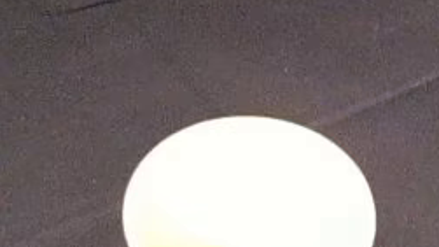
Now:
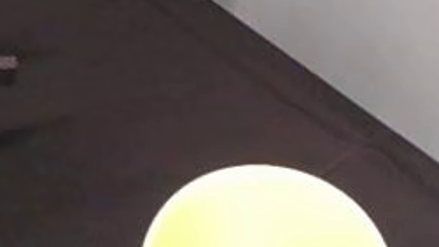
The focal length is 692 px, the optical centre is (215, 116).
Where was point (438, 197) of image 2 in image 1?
out of view
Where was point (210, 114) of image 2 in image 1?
out of view
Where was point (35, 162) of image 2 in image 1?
out of view
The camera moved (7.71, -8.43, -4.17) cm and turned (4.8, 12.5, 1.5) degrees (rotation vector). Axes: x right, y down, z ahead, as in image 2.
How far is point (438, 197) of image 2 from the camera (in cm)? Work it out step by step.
In image 1: out of view, so can't triangulate
Estimated depth ≈ 48.1 cm
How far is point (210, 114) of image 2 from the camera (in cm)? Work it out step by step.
In image 1: out of view, so can't triangulate
Estimated depth ≈ 52.5 cm
